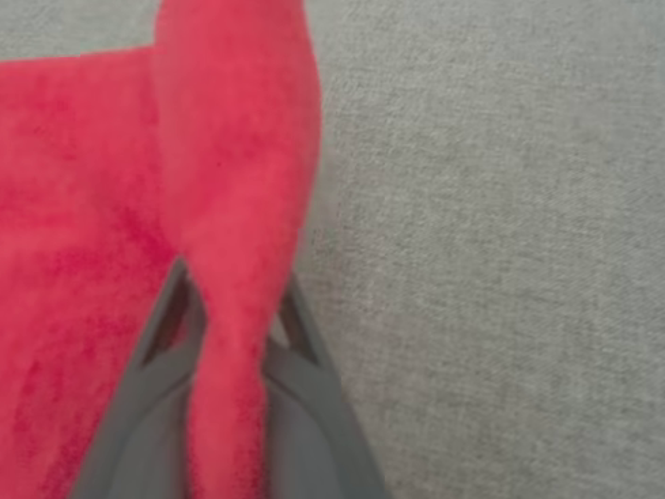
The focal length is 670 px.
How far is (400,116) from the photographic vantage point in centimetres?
19.7

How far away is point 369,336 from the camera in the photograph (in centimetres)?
15.3

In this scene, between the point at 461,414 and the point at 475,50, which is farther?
the point at 475,50

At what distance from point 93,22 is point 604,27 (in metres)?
0.178

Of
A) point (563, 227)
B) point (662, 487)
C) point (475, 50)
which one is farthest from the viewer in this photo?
point (475, 50)

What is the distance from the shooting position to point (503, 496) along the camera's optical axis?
5.14 inches

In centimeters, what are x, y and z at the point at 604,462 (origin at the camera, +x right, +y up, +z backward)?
(5.2, -4.1, -13.3)

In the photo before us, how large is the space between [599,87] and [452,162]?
5.1cm

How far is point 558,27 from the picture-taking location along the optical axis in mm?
220

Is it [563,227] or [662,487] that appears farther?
[563,227]

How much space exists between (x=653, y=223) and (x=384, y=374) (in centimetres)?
7.5

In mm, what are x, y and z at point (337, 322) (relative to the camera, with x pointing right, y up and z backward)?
(1, -17, -155)

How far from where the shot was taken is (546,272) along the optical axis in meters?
0.159

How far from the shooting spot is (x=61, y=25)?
0.247m

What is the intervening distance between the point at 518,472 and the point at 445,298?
0.134 ft

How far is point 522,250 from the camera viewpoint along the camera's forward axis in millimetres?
164

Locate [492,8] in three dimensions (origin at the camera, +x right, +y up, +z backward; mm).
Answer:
(53, 81, -230)

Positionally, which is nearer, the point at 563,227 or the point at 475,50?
the point at 563,227

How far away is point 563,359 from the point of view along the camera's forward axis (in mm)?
146

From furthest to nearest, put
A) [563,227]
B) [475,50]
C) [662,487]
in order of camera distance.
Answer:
[475,50] → [563,227] → [662,487]

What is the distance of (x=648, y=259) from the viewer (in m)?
0.160

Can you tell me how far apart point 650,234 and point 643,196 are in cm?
1.2

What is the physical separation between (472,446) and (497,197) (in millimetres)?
66
